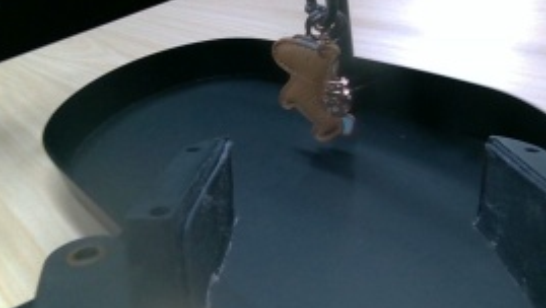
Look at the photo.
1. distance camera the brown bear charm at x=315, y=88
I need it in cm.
Estimated at 21.4 centimetres.
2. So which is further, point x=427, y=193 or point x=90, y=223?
That's point x=90, y=223.
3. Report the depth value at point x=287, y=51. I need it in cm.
The camera is 20.9 centimetres from point x=287, y=51.
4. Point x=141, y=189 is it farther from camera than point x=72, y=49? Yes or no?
no
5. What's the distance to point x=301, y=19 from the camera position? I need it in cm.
Its depth is about 42.8 centimetres.
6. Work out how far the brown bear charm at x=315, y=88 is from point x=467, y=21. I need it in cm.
Around 21.4 centimetres.
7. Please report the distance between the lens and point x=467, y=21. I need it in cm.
35.2 centimetres or so.
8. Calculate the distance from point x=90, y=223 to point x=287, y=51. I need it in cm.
My estimate is 12.7 centimetres.
